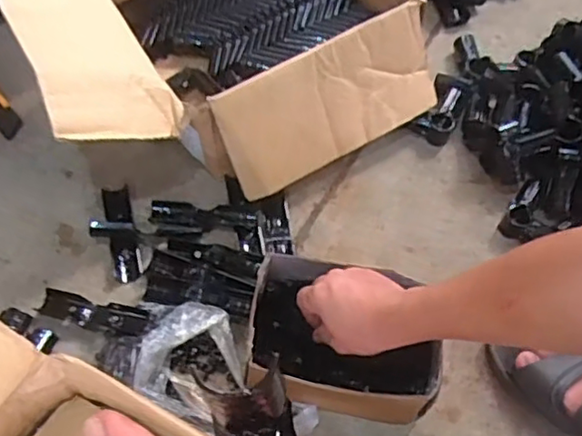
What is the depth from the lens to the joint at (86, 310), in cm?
70.1
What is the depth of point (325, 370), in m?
0.641
